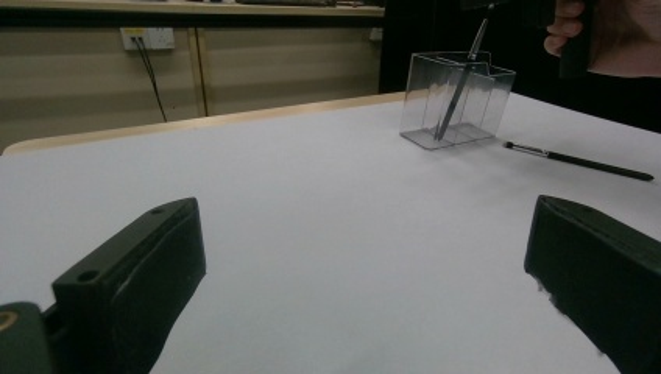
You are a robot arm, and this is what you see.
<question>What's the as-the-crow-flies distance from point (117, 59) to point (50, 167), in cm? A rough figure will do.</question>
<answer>114 centimetres</answer>
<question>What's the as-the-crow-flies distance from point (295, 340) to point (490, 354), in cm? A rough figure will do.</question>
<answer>10 centimetres</answer>
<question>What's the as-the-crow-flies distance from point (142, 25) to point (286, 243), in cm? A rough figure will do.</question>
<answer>96 centimetres</answer>
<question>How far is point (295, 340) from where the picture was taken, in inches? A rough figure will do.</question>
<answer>7 inches</answer>
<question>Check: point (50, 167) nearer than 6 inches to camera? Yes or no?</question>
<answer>no</answer>
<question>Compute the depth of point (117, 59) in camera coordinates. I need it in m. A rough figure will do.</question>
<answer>1.23 metres</answer>
